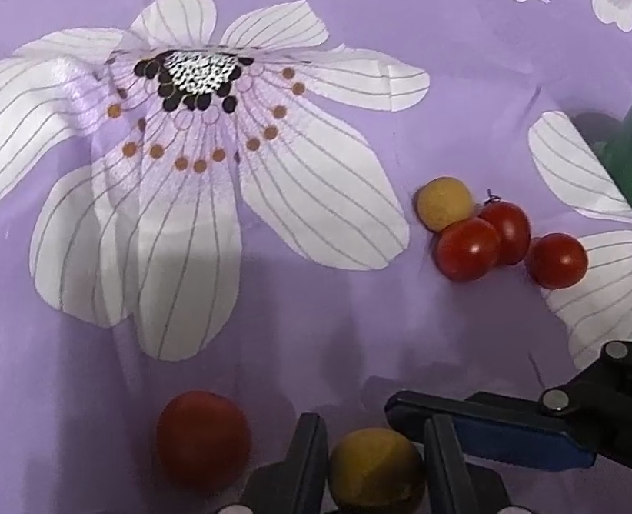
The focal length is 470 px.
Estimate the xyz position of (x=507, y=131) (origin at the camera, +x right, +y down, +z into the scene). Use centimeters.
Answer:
(10.7, -7.5, 24.9)

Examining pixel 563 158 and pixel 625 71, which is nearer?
pixel 563 158

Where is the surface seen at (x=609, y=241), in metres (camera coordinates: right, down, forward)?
(0.158, -0.012, 0.221)

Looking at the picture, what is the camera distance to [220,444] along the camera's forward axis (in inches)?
4.76

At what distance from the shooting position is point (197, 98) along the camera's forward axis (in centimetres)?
19.0

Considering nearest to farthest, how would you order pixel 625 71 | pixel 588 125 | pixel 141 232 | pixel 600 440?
pixel 600 440 → pixel 141 232 → pixel 588 125 → pixel 625 71

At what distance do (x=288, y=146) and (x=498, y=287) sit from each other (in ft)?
0.380

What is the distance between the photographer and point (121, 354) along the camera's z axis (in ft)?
0.438

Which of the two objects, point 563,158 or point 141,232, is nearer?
point 141,232

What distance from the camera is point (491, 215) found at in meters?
0.205

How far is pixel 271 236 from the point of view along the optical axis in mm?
189

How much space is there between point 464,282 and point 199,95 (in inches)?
5.61

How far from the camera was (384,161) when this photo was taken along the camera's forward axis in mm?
224

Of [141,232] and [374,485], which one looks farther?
[141,232]

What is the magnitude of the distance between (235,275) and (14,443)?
9.8 centimetres

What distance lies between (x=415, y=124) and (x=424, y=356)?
0.120 metres

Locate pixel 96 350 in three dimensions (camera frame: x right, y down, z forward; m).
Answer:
(-0.063, 0.025, 0.123)

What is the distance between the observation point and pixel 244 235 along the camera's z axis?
7.29 inches

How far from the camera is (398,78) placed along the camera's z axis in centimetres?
22.8

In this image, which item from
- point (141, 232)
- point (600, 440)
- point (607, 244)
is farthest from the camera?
point (607, 244)

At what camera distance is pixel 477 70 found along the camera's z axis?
278mm

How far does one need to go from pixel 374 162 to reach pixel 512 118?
9.9 cm

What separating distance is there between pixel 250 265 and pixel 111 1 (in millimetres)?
213
